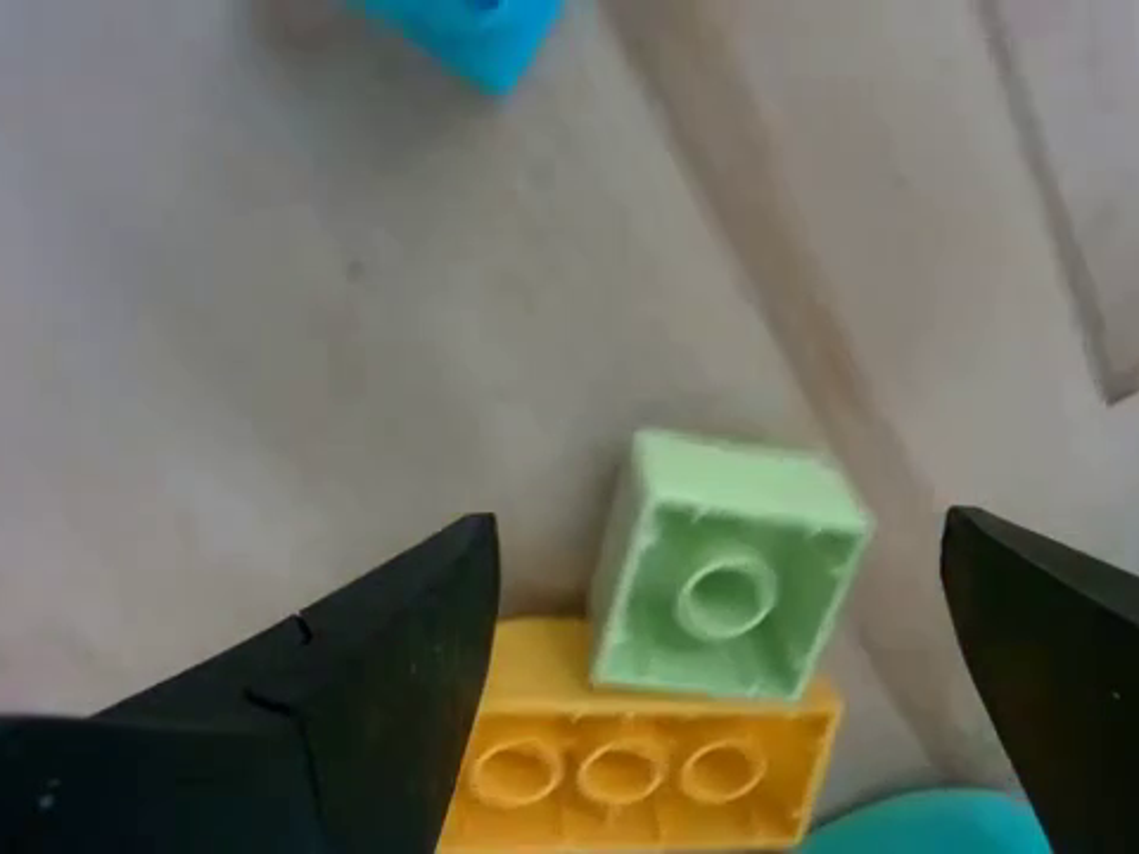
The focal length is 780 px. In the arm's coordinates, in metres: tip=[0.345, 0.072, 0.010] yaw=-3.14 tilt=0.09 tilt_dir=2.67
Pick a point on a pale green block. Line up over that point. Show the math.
Pale green block: pixel (729, 570)
Going straight down, the gripper lands at: (739, 555)
Gap right in the image ≈ -0.002 m
Gap up in the image ≈ -0.002 m
Image right, in the arm's axes = (cos(yaw), sin(yaw)) = (cos(-3.14), sin(-3.14)) = (-1.000, -0.002)
Image up, in the arm's axes = (-sin(yaw), cos(yaw)) = (0.002, -1.000)
Move = gap right · image right + gap up · image up = -0.002 · (-1.000, -0.002) + (-0.002) · (0.002, -1.000) = (0.002, 0.002) m
Goal = tip + move = (0.345, 0.072) + (0.002, 0.002) = (0.347, 0.074) m
Distance to move = √(0.002² + 0.002²) = 0.003 m
Lined up already (within 0.02 m)? 0.003 < 0.02, so yes
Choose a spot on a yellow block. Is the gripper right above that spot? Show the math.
Yellow block: pixel (648, 765)
Going straight down, the gripper lands at: (739, 555)
Gap right in the image ≈ -0.013 m
Gap up in the image ≈ -0.036 m
Image right, in the arm's axes = (cos(yaw), sin(yaw)) = (cos(-3.14), sin(-3.14)) = (-1.000, -0.002)
Image up, in the arm's axes = (-sin(yaw), cos(yaw)) = (0.002, -1.000)
Move = gap right · image right + gap up · image up = -0.013 · (-1.000, -0.002) + (-0.036) · (0.002, -1.000) = (0.013, 0.036) m
Goal = tip + move = (0.345, 0.072) + (0.013, 0.036) = (0.358, 0.108) m
Distance to move = √(0.013² + 0.036²) = 0.038 m
Lined up (within 0.02 m)? 0.038 ≥ 0.02, so no
